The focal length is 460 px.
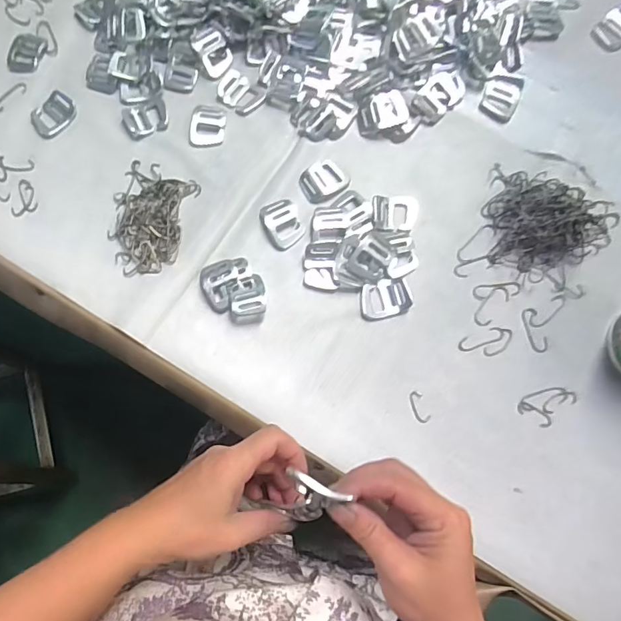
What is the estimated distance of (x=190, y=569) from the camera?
1.138ft

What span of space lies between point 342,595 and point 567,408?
27.2 centimetres

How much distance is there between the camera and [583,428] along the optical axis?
0.442 metres

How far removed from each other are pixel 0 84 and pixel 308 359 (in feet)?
1.390

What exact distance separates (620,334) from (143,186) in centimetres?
45.6

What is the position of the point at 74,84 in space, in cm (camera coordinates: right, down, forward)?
(-24.6, -22.8, 48.3)

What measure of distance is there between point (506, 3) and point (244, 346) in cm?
44.6

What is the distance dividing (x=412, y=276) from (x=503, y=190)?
127 mm

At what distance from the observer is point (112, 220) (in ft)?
1.449

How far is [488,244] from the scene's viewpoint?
0.492 metres

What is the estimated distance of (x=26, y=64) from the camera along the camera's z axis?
48.3cm

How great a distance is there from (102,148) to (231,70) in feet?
0.504

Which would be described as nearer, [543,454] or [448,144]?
[543,454]

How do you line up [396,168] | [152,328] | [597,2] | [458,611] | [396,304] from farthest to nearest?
[597,2] → [396,168] → [396,304] → [152,328] → [458,611]

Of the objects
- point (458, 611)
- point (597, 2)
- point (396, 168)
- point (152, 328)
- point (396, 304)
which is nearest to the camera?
point (458, 611)

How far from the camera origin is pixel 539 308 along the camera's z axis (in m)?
0.478

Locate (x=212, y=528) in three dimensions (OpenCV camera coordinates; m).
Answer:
(-0.064, 0.142, 0.274)

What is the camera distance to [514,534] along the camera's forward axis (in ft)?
1.347

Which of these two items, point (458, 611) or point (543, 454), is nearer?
point (458, 611)

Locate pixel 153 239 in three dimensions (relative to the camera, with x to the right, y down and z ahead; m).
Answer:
(-0.153, -0.066, 0.438)

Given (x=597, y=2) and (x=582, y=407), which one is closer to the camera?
(x=582, y=407)

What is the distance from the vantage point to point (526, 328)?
0.469 m

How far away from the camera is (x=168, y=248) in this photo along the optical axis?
1.440 ft
